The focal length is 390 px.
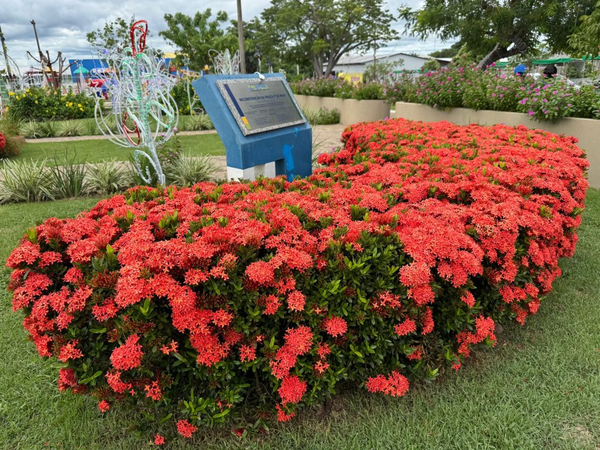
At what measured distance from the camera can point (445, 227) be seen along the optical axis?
2.16m

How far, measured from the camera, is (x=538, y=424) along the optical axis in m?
2.08

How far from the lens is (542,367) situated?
2.49 m

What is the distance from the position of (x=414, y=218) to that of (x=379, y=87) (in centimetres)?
1275

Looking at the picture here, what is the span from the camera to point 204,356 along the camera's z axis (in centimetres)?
171

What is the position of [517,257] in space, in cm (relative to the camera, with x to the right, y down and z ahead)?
(136, 20, 244)

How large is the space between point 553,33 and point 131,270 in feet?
58.0

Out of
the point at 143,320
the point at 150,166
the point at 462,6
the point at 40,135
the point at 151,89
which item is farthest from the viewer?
the point at 462,6

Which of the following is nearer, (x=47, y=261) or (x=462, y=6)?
(x=47, y=261)

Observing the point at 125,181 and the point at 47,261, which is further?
the point at 125,181

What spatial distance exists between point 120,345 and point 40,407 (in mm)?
1045

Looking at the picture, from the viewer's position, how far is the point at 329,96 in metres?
16.5

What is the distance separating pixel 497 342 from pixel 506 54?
681 inches

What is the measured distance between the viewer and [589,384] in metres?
2.33

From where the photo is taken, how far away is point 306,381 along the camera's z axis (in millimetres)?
1980

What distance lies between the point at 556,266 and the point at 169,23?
36.2 metres

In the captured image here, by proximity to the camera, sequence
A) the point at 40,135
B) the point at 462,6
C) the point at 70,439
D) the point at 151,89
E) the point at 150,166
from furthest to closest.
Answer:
the point at 462,6, the point at 40,135, the point at 150,166, the point at 151,89, the point at 70,439

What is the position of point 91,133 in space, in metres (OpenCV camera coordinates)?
(-6.89, -3.03, 12.88)

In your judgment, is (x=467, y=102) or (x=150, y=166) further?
(x=467, y=102)

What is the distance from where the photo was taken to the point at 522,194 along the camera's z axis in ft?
9.27

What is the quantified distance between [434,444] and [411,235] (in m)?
1.06

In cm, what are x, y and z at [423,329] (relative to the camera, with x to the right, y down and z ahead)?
(65, 55, 205)

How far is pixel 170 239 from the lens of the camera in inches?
81.6
